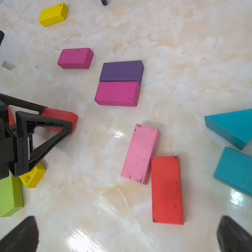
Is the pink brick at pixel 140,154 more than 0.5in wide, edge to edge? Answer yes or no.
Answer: Yes
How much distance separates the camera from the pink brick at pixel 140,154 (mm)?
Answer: Roughly 210mm from the viewpoint.
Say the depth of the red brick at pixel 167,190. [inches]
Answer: It's about 7.3in away.
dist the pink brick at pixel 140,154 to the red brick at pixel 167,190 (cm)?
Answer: Straight line: 4.7cm.
